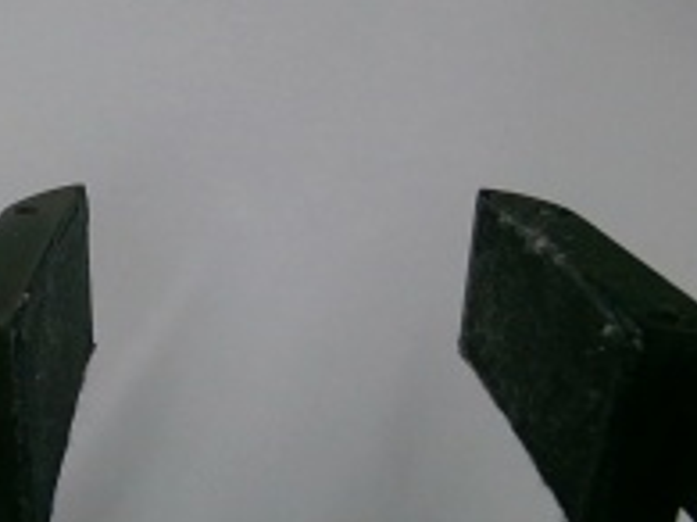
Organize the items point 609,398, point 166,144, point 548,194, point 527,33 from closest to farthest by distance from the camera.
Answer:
1. point 609,398
2. point 166,144
3. point 548,194
4. point 527,33

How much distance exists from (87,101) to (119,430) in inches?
3.21

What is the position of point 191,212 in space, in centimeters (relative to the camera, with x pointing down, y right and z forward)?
(-1.2, -3.8, 18.5)

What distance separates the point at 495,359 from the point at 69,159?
117 mm

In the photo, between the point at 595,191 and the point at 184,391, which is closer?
the point at 184,391

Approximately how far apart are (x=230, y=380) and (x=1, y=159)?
2.91 inches

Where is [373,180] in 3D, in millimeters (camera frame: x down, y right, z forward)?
(-21, 6, 211)

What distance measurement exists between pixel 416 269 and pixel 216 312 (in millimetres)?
55

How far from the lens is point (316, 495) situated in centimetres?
17.1

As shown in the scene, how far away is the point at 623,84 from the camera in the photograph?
0.865 feet

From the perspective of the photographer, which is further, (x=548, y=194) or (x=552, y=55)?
(x=552, y=55)

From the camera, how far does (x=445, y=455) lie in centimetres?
18.8

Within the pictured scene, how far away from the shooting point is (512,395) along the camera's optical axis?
100 millimetres

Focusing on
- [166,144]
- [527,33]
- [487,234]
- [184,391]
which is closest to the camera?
[487,234]

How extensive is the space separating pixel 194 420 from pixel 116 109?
7.9 centimetres

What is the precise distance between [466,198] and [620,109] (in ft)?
0.23

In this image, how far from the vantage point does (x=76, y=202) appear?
99 mm

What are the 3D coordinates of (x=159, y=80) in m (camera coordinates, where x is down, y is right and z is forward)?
(-0.047, -0.049, 0.195)

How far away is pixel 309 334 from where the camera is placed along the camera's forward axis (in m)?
0.19

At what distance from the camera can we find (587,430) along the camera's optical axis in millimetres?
84

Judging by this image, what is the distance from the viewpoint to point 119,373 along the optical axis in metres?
0.16

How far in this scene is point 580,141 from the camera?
0.25m

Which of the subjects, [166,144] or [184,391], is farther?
[166,144]
